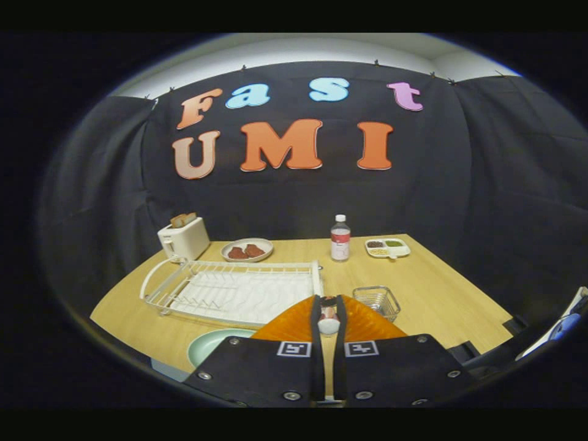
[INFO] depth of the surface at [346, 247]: 59.8 cm
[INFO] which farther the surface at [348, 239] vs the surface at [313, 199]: the surface at [313, 199]
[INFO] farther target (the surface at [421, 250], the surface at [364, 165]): the surface at [364, 165]
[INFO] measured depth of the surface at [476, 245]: 65.5 cm
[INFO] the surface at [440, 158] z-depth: 68.6 cm
